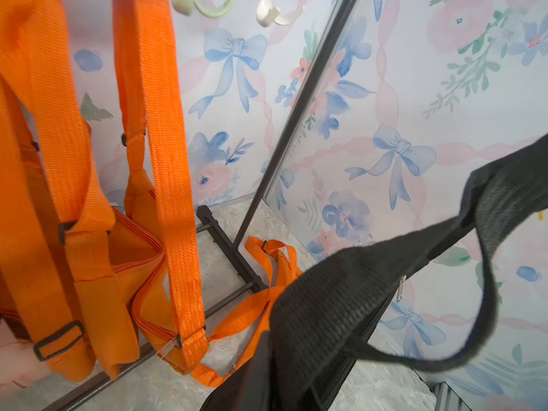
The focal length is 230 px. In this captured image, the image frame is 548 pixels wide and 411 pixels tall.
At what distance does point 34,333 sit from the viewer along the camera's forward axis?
0.194 meters

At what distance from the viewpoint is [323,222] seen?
729 mm

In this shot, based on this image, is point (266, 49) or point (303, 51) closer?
point (266, 49)

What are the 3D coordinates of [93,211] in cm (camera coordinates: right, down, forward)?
(-13.4, 0.4, 17.2)

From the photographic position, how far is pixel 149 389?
362 mm

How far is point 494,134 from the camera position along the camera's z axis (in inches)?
16.40

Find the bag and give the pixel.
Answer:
[345, 302]

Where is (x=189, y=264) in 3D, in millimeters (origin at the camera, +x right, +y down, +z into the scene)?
(-75, 50, 205)

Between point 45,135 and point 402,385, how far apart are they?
0.738 metres

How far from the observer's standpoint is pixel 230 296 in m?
0.497

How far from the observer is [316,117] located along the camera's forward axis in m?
0.661

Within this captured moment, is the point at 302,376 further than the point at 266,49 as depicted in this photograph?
No

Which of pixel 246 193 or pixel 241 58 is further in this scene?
pixel 246 193

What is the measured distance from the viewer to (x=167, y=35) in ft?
0.509

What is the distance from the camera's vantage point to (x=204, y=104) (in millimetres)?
472

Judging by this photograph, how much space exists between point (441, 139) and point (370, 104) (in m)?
0.173

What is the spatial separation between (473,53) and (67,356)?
2.336 ft

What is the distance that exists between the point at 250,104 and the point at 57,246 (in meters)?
0.459
